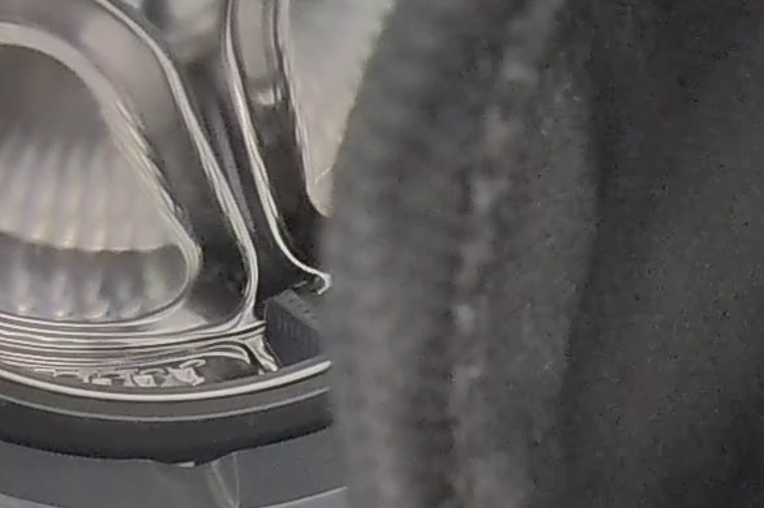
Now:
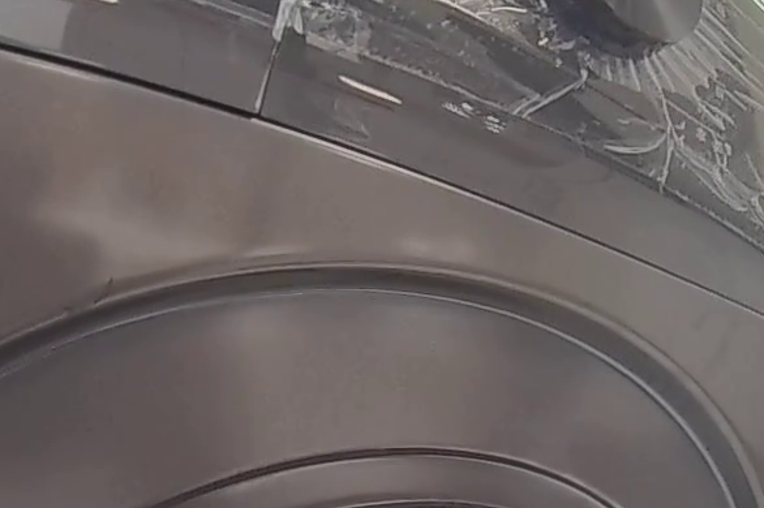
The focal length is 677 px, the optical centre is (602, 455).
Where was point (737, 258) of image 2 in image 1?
out of view
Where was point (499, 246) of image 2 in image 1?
out of view
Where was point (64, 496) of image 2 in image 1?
out of view
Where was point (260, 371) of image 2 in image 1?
out of view
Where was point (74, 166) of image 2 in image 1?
out of view
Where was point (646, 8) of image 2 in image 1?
out of view
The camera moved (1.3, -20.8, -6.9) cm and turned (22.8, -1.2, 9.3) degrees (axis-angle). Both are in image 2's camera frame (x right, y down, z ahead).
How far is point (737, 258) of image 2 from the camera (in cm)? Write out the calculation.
Match in image 1: out of view, so can't triangulate
Estimated depth: about 24.4 cm
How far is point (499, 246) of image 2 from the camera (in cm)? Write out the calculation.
Match in image 1: out of view, so can't triangulate
Estimated depth: about 17.6 cm
